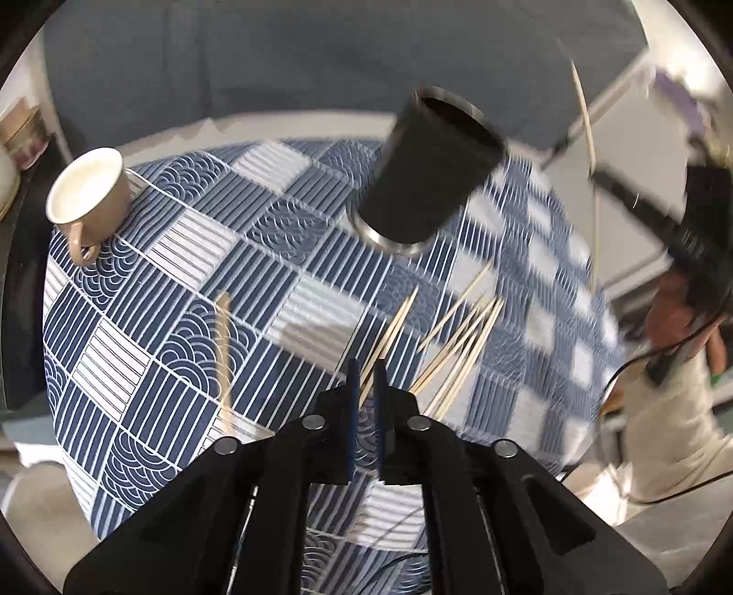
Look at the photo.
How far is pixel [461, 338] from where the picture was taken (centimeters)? 32.5cm
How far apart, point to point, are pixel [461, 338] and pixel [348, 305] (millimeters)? 144mm
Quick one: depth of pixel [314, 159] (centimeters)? 35.1cm
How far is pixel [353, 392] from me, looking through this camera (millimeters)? 98mm
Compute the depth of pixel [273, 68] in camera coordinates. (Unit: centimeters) 27.1cm
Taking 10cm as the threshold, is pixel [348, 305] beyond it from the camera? yes
